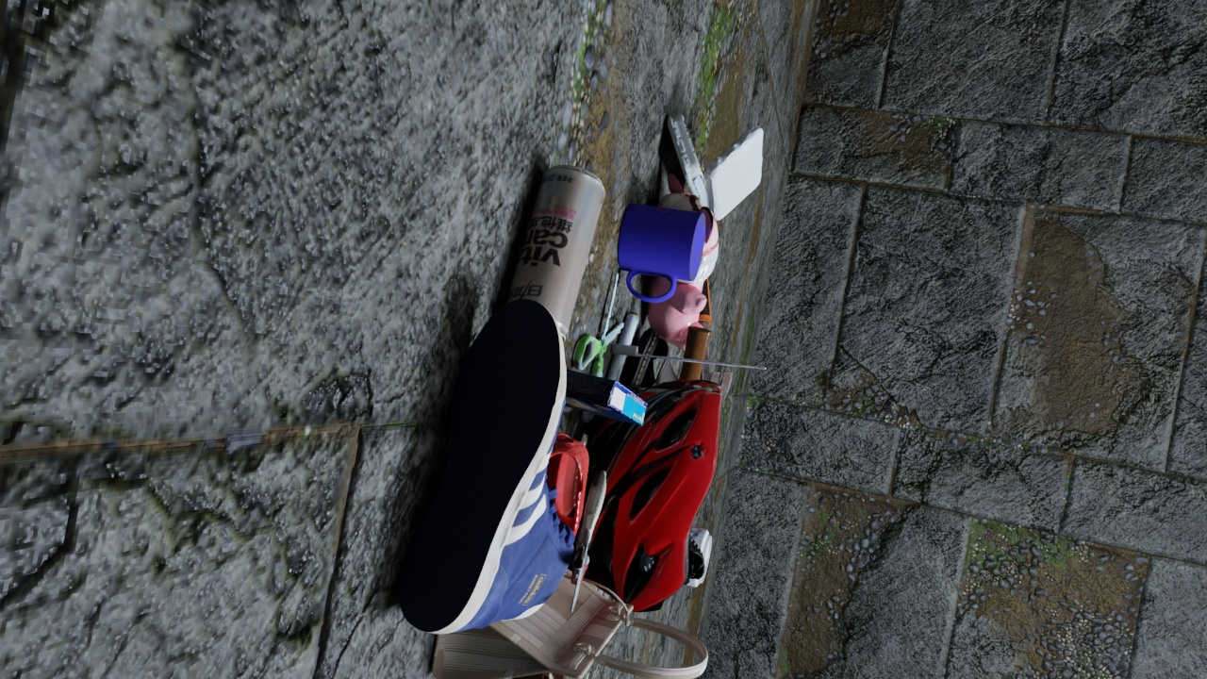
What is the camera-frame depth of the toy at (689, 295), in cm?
111.9
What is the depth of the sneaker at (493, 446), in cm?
63.2
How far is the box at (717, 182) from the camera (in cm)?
116.0
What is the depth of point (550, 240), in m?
0.66
